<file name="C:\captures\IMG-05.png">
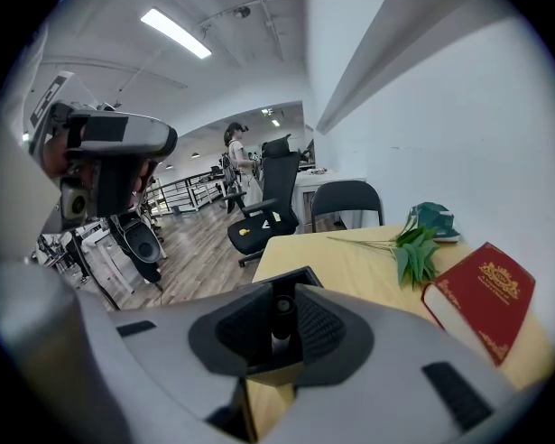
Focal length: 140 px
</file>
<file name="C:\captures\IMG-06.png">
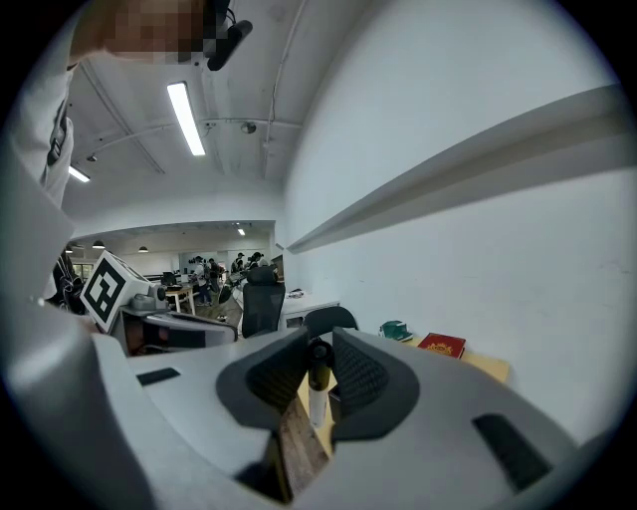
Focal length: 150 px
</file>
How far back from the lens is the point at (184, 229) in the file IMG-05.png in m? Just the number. 2.77
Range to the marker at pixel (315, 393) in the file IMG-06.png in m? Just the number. 0.10
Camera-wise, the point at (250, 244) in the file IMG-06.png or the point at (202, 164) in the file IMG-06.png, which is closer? point at (202, 164) in the file IMG-06.png
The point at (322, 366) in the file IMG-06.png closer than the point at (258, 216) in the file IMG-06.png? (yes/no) yes
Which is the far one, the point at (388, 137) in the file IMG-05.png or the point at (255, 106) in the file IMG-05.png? point at (255, 106) in the file IMG-05.png
